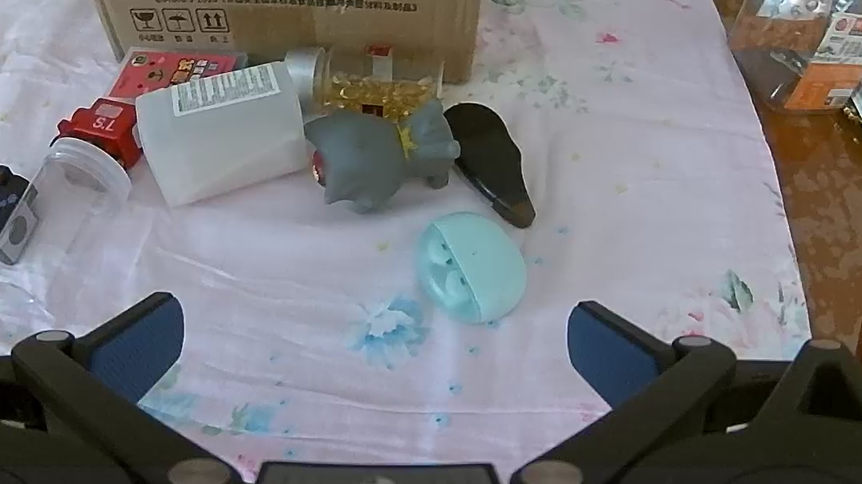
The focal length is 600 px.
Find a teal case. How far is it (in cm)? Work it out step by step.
Location: (471, 268)
Opposite edges: (428, 224), (510, 310)
Span in pixels = sqrt((510 - 428)^2 + (310 - 224)^2) = 119 px
Actual span: about 5.9 cm
Distance = focal length * actual span / span in pixels = 600 * 5.9 / 119 = 29.7 cm
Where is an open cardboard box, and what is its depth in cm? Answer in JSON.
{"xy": [286, 16], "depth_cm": 35.1}
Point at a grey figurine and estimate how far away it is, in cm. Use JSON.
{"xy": [382, 160], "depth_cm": 30.1}
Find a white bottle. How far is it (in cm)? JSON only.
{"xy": [222, 136], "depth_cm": 29.2}
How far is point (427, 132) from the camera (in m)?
0.305
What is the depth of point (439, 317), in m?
0.285
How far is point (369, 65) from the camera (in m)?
0.336
